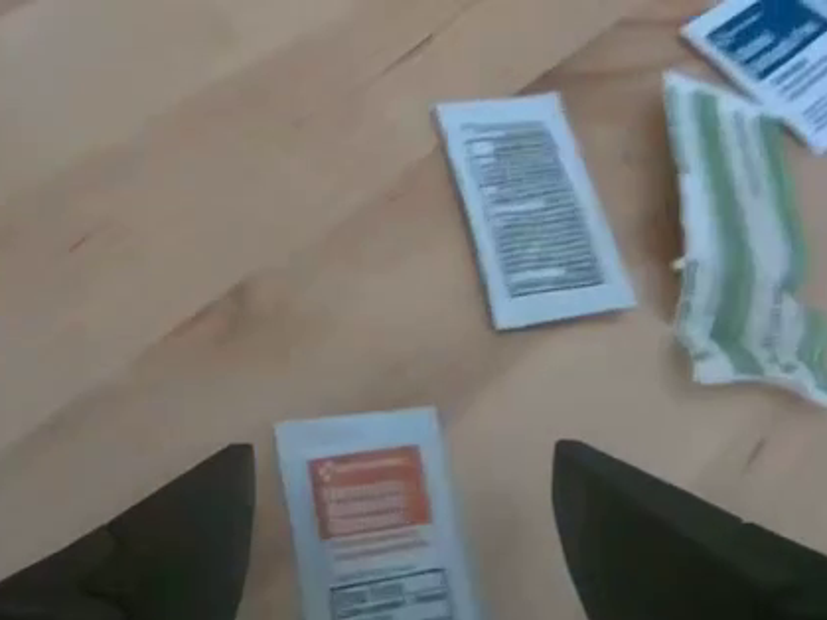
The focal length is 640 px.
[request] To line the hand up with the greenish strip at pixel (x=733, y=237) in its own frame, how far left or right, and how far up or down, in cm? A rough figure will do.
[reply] The gripper should go 8cm right and 3cm up.
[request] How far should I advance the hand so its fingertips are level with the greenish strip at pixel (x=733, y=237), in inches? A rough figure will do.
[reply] I'd say 2in.
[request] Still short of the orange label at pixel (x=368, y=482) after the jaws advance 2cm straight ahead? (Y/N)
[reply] N
